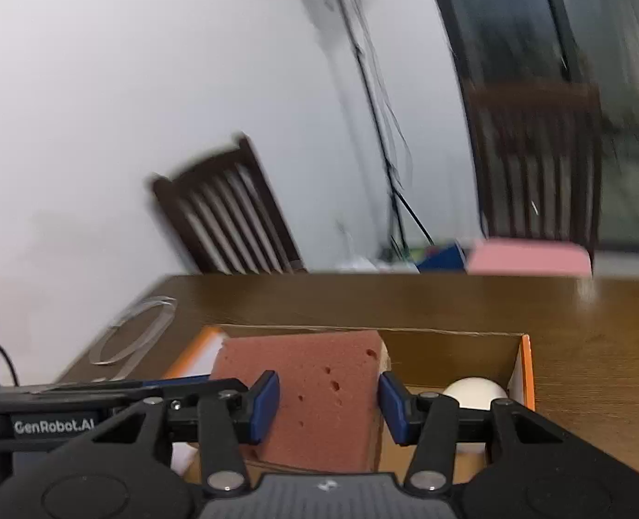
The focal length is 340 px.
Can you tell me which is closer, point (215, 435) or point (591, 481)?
point (591, 481)

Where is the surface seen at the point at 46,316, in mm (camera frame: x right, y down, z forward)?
(-550, 94, 524)

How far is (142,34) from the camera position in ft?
2.25

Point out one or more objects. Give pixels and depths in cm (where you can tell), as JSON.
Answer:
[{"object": "clear ring", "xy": [133, 334]}, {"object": "white ball", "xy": [474, 392], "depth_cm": 24.2}, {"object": "reddish-brown sponge", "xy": [319, 381], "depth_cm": 13.5}, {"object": "brown wooden table", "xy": [606, 334], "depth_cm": 26.5}, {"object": "pink block", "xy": [529, 255], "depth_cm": 83.6}]

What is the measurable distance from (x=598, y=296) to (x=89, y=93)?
999 millimetres

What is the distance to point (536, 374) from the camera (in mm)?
266

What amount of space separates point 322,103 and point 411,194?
64.8cm

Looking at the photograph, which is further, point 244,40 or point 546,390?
point 244,40

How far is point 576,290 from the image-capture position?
339mm

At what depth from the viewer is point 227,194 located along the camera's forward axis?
931mm

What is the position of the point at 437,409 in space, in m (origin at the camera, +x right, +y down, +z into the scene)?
(0.033, 0.041, 0.085)

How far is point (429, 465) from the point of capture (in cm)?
5.7

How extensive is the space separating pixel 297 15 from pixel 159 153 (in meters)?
1.06

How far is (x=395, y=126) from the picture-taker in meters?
1.56

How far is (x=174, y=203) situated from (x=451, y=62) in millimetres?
1345

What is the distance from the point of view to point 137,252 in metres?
0.73

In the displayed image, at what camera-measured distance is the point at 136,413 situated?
3.02 inches

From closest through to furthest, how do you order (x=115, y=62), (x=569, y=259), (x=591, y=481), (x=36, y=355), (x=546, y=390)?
(x=591, y=481)
(x=546, y=390)
(x=36, y=355)
(x=115, y=62)
(x=569, y=259)
